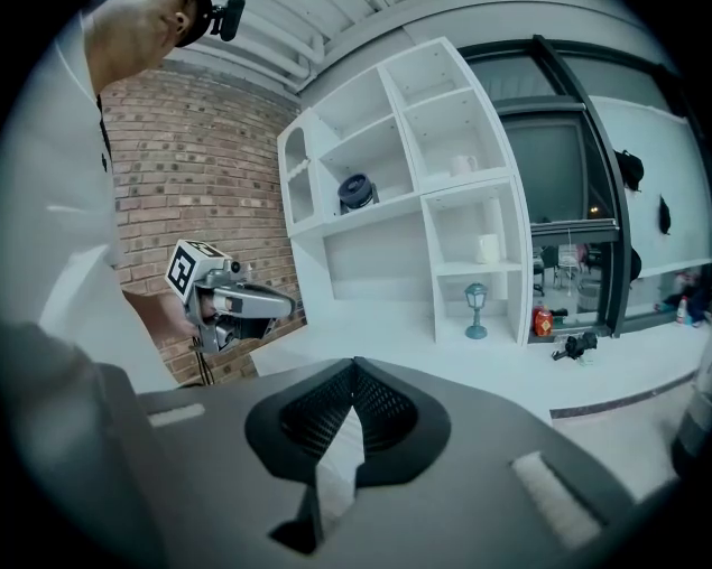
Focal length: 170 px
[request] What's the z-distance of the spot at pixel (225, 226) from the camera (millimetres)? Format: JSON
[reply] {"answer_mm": 710}
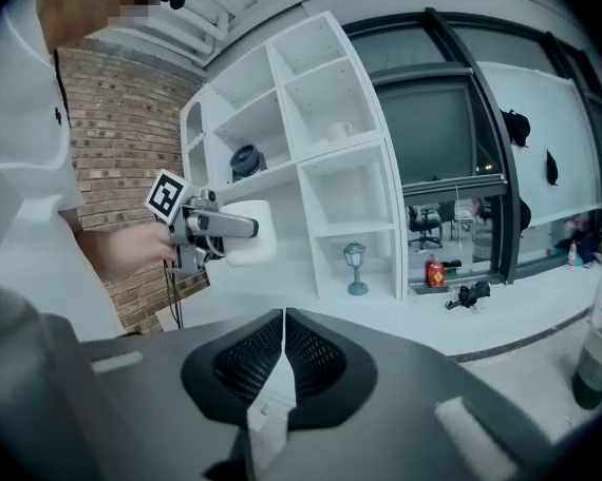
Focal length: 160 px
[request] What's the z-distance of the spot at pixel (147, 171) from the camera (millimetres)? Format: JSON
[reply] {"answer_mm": 642}
